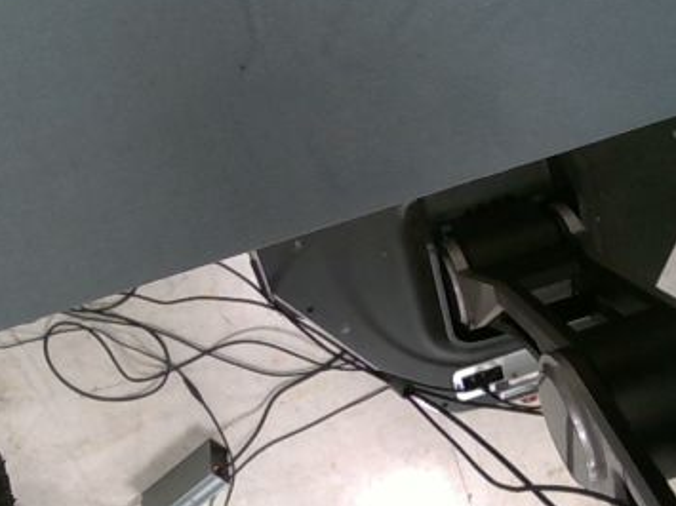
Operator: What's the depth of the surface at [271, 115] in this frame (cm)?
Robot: 26.1 cm.
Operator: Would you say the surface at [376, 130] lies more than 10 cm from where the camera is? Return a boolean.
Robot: True
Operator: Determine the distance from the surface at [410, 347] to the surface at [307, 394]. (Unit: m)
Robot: 0.505 m.
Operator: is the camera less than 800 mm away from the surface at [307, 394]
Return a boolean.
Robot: False
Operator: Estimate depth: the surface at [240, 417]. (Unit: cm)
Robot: 152.1 cm.
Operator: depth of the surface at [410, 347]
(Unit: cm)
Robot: 107.4 cm.
